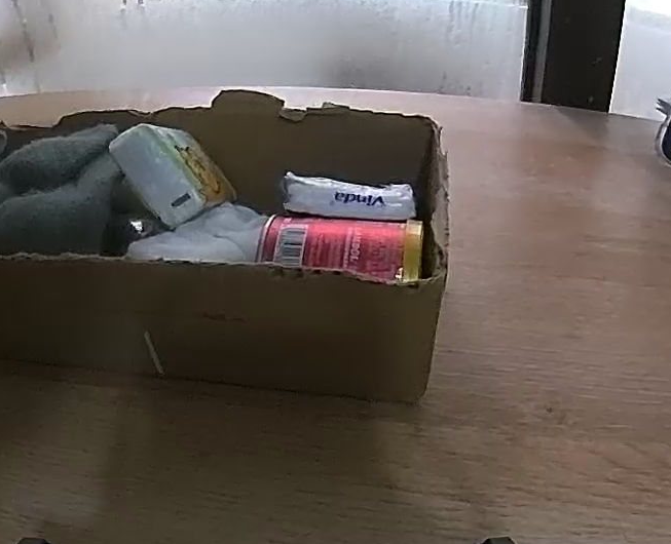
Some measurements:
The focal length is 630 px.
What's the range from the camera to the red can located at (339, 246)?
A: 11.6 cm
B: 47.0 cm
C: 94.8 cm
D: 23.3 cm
D
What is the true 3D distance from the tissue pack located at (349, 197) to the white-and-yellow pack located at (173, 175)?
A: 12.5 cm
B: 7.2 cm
B
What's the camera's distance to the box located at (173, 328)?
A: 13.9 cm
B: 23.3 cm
B
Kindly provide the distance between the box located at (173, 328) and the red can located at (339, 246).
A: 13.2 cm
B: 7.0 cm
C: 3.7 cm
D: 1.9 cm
B
